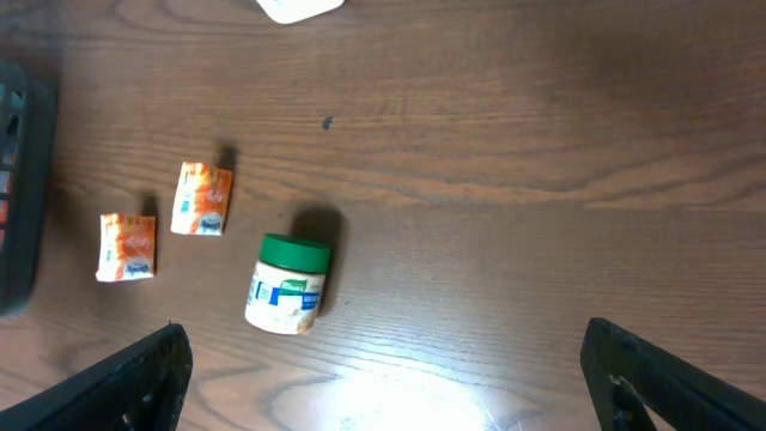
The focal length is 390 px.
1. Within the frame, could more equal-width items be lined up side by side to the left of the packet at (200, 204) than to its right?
no
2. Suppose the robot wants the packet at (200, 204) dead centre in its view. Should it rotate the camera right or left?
left
